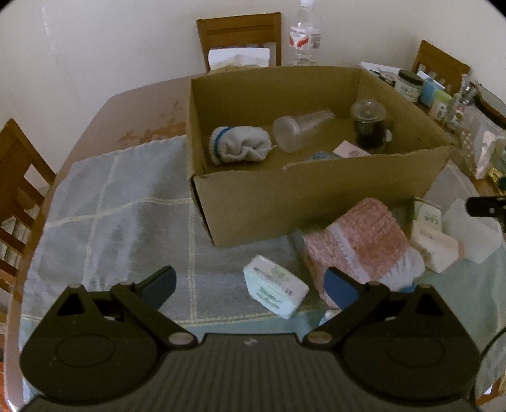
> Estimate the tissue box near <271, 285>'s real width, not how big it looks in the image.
approx. 4.7 cm
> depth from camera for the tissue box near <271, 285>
approx. 15.8 cm
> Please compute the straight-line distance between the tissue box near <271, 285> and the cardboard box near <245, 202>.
approx. 6.9 cm
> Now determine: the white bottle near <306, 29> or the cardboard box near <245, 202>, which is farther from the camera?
the white bottle
